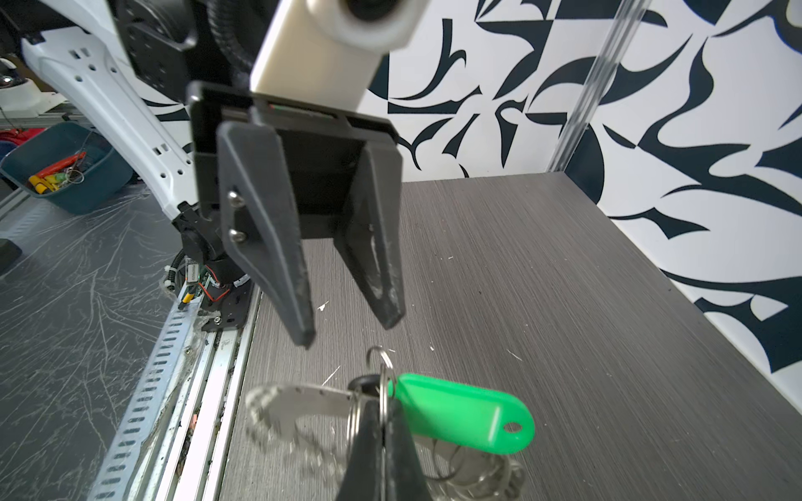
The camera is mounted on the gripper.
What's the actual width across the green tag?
0.019 metres
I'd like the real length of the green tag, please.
0.044 metres
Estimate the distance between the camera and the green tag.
0.090 metres
